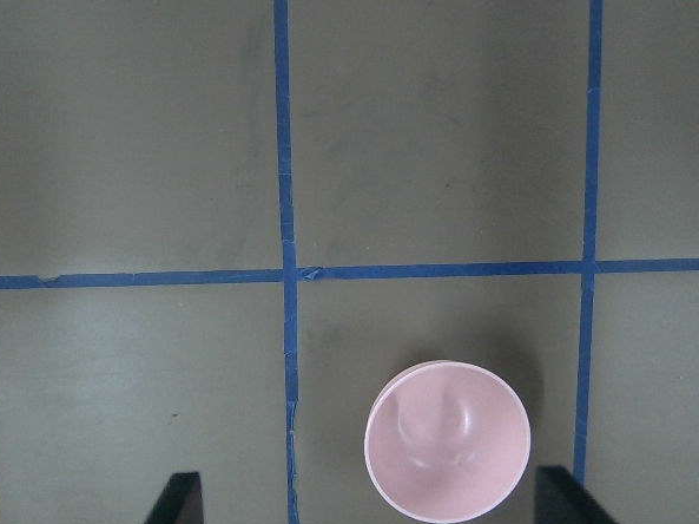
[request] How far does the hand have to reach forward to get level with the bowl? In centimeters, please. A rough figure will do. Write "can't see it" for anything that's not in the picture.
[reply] 27cm
